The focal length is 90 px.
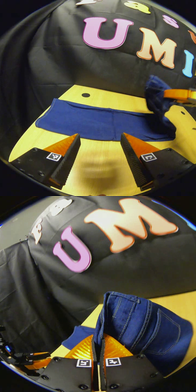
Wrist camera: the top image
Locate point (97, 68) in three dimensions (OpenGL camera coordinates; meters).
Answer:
(-0.006, 0.221, -0.544)

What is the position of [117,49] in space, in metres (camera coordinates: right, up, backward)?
(0.114, 0.337, -0.439)

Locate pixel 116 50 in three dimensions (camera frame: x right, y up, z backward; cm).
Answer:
(11.0, 33.3, -44.4)

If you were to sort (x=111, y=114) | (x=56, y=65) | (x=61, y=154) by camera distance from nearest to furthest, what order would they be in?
(x=61, y=154)
(x=111, y=114)
(x=56, y=65)

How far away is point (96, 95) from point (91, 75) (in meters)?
0.164

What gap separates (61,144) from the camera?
0.315 feet

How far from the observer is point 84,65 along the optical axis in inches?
21.21

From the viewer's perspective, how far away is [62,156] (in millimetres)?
69

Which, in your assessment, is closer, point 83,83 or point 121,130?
point 121,130

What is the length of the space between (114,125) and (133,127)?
0.281 ft

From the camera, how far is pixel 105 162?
0.594ft

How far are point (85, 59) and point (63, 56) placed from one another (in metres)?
0.167

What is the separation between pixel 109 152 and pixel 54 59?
68.2 cm

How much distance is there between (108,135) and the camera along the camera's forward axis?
0.278 meters

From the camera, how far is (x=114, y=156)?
0.204 m

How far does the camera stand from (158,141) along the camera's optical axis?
25.3cm

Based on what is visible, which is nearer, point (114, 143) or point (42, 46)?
point (114, 143)

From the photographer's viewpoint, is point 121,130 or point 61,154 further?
point 121,130

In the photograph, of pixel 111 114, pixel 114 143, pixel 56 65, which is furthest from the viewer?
pixel 56 65

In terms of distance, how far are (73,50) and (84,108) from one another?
17.16 inches

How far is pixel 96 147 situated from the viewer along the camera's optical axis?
0.230 metres

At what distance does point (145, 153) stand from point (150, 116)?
0.400 m

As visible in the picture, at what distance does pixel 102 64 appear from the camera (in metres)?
0.524
